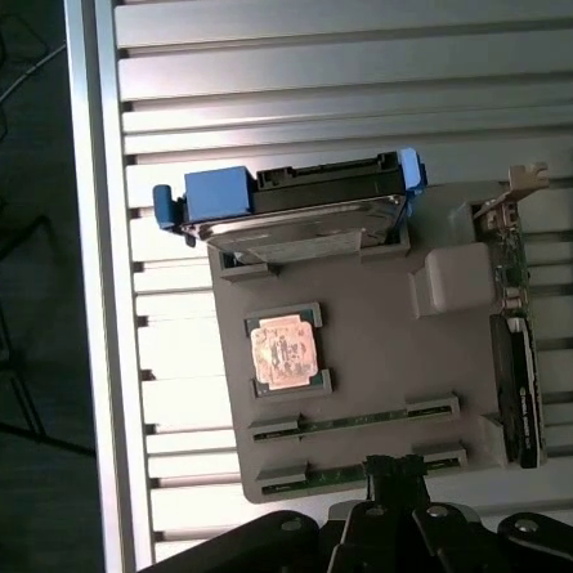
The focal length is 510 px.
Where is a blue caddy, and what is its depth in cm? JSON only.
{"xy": [215, 196], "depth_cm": 21.2}
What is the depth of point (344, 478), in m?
0.350
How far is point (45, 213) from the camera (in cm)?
121.2
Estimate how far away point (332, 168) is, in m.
0.219
